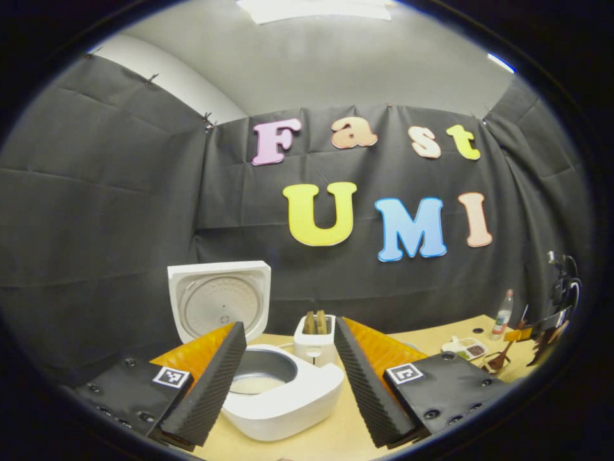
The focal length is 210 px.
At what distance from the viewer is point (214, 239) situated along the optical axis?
1.02 meters

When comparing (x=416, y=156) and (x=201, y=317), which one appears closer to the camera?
(x=201, y=317)

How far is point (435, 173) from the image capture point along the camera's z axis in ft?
2.85

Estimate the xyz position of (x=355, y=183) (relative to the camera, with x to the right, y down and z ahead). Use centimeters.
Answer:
(24.1, -25.8, 95.2)

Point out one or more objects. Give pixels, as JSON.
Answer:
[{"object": "white rice cooker", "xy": [290, 400]}]

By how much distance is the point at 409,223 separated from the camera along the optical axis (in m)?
0.87

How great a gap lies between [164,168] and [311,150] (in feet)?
2.62

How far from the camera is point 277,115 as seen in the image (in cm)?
111.5

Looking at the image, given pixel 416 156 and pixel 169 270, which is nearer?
pixel 169 270

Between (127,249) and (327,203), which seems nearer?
(127,249)

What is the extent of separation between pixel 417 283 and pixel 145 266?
4.027ft

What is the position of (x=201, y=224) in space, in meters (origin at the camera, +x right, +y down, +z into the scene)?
(-0.598, -0.042, 1.055)

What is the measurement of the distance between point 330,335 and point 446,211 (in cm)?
81.3

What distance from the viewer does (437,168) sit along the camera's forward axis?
34.21 inches

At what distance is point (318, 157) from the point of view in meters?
1.01

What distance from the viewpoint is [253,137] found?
3.613ft

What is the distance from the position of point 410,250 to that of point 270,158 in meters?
0.90

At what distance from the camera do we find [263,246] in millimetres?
978
